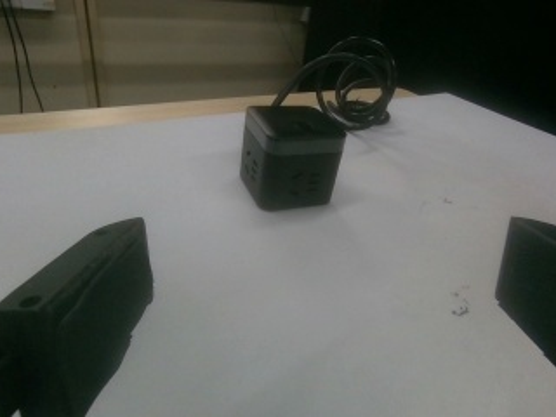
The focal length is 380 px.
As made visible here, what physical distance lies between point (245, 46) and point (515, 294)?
1682 mm

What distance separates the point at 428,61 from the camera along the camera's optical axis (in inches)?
39.31

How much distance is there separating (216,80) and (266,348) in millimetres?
1576

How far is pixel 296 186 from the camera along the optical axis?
26.5cm

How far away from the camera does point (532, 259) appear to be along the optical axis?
0.261 ft

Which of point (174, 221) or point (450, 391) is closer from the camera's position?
point (450, 391)

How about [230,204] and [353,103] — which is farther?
[353,103]

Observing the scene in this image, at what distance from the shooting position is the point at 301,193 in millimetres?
270

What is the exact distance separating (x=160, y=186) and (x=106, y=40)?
1269 mm

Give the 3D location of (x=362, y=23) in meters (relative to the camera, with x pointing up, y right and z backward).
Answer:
(0.607, 0.277, -1.227)

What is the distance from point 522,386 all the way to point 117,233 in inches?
7.85

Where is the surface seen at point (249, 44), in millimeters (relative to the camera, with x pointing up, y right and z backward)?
(697, -121, -1601)

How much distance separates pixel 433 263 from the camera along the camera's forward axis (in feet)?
0.811

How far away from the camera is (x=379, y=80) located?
37.0 centimetres

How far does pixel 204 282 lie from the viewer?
0.207 metres

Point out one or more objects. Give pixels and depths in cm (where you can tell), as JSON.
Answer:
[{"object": "coil", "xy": [351, 80]}, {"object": "cube", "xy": [291, 157], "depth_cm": 24.8}]

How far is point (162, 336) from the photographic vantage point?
0.176 metres

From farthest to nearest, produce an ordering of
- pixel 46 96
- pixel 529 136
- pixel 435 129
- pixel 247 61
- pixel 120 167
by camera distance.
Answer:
pixel 247 61 → pixel 46 96 → pixel 529 136 → pixel 435 129 → pixel 120 167
